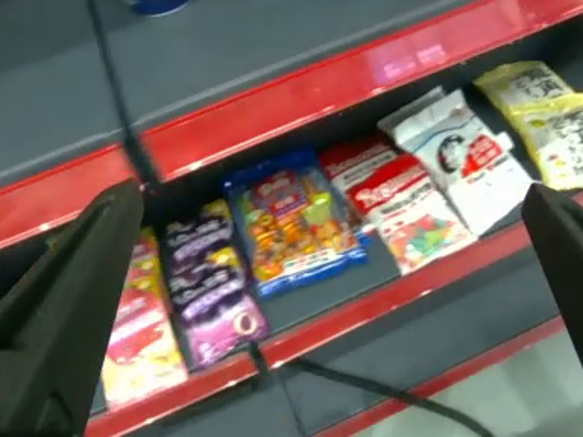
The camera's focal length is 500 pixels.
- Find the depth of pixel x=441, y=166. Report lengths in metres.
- Roughly 0.773 metres.
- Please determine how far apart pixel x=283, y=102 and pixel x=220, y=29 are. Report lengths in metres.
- Roughly 0.101 metres.
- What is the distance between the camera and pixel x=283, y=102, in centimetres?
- Roughly 38.1 centimetres.
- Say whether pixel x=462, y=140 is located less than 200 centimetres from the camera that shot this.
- Yes.
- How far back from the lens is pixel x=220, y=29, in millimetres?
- Roughly 427 millimetres.
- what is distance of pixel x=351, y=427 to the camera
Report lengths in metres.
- Roughly 1.011 metres.
